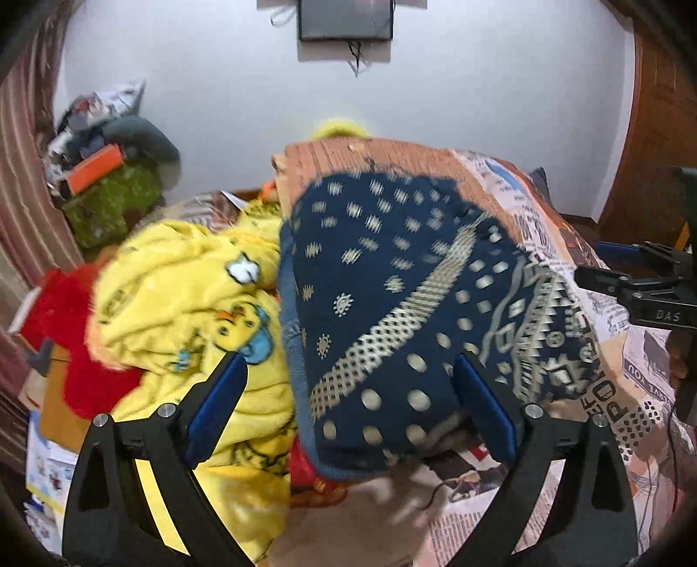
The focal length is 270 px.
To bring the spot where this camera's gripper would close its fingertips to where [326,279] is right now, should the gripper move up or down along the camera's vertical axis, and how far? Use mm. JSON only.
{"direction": "up", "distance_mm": 35}

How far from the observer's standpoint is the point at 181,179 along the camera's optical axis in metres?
1.18

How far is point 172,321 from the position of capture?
0.24m

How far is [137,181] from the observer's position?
91.3 centimetres

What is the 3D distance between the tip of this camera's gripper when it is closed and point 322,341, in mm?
14

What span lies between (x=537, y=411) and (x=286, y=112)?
1.32 meters

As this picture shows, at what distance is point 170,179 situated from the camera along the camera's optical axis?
3.800 ft

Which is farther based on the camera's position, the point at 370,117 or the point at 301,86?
the point at 370,117

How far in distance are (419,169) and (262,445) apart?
558 mm

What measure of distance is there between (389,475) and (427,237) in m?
0.22

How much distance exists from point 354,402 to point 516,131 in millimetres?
1638

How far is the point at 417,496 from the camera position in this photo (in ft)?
0.56

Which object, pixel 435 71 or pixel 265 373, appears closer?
pixel 265 373

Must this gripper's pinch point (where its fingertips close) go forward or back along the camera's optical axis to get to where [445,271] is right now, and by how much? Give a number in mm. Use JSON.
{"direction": "forward", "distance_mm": 32}

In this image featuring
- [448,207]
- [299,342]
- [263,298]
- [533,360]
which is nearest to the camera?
[533,360]

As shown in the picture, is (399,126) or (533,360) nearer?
(533,360)

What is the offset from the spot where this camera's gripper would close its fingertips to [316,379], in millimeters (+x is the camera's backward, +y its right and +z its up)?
(5, -16, -14)

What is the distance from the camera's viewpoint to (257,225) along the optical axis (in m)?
0.37

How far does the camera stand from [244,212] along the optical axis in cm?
43.9

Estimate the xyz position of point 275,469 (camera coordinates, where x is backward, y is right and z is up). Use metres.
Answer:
(-0.192, -0.067, -0.172)

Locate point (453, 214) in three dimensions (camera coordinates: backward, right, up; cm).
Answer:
(-21.6, 9.1, 5.8)

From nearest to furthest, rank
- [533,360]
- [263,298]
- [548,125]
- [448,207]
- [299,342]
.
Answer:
[533,360], [299,342], [448,207], [263,298], [548,125]

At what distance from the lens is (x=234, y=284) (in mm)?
274

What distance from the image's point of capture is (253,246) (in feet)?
1.10

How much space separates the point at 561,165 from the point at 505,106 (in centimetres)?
63.6

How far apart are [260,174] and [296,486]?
1.34 metres

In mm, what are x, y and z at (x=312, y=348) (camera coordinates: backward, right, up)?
(-137, -20, -36)
